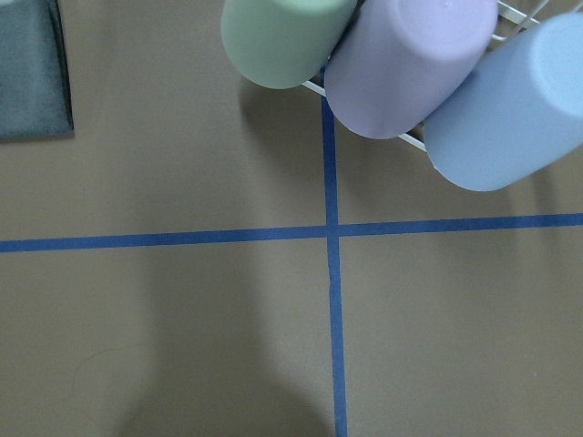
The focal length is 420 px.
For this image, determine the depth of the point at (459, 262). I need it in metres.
0.349 m
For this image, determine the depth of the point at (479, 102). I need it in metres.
0.221 m
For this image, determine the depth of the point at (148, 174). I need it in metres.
0.357 m
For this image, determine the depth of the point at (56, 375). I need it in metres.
0.363 m
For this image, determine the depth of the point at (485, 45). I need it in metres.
0.195 m
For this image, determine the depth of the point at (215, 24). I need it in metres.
0.352 m
